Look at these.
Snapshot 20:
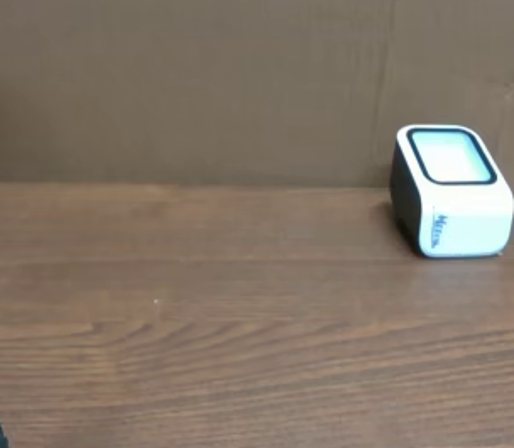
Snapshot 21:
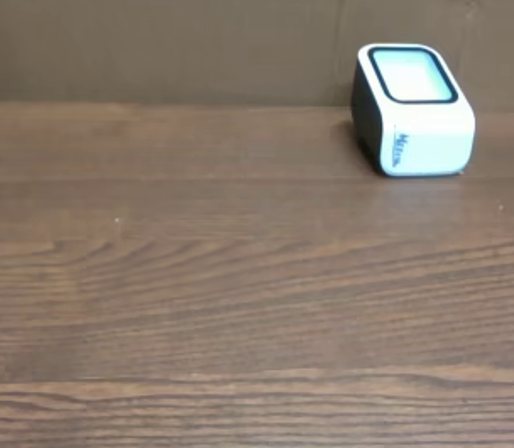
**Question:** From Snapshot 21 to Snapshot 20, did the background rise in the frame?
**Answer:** no

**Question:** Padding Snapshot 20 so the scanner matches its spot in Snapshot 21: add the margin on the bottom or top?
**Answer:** bottom

